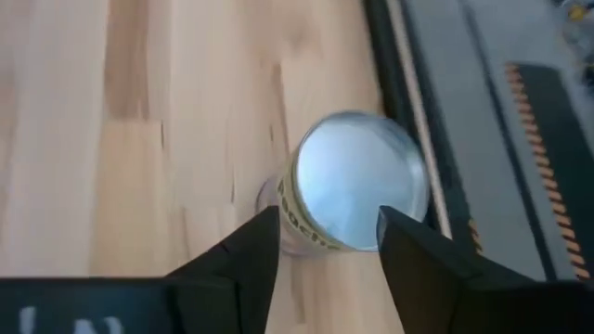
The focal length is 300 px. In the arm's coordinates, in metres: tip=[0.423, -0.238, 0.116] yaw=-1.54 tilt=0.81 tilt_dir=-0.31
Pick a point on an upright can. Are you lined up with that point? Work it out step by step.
Upright can: at (357, 193)
Where the gripper would land, going straight down: (311, 229)
Offset right in the image: about 0.020 m
Offset up in the image: about 0.016 m
Image right, in the arm's axes = (cos(yaw), sin(yaw)) = (cos(-1.54), sin(-1.54)) = (0.031, -1.000)
Image up, in the arm's axes = (-sin(yaw), cos(yaw)) = (1.000, 0.031)
Move = offset right * image right + offset up * image up = 0.020 * (0.031, -1.000) + 0.016 * (1.000, 0.031) = (0.017, -0.020) m
New position = tip + move = (0.423, -0.238) + (0.017, -0.020) = (0.440, -0.258) m
Length of the move = sqrt(0.017^2 + (-0.020)^2) = 0.026 m
Lined up (within 0.02 m)? 0.026 >= 0.02, so no
